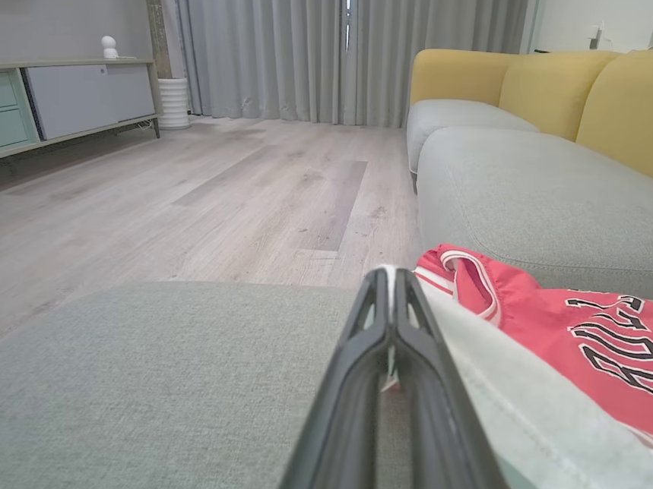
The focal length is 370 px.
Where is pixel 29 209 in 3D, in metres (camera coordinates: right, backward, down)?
(-1.120, -1.577, -0.134)

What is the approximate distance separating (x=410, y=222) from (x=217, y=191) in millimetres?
875

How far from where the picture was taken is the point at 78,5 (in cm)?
239.5

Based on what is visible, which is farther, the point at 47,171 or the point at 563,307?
the point at 47,171

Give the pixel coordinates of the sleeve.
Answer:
(534, 417)

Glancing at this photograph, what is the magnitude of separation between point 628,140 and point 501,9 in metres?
2.528

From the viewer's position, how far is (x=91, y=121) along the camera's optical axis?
2.147 meters

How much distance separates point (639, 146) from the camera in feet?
3.078

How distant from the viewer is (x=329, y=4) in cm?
311.4

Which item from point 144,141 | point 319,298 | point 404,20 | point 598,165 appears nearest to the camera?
point 319,298

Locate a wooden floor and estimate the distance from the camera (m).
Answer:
(130, 203), 1.625 m

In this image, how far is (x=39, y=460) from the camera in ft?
0.701

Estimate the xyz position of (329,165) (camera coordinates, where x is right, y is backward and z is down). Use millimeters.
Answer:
(25, -2156, -448)

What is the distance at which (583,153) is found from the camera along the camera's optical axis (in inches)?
39.02

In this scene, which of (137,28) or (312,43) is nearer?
(137,28)

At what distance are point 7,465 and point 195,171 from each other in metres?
1.947

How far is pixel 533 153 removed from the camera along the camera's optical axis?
930 mm

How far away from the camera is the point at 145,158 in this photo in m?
2.266

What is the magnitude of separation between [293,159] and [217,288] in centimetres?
199.0
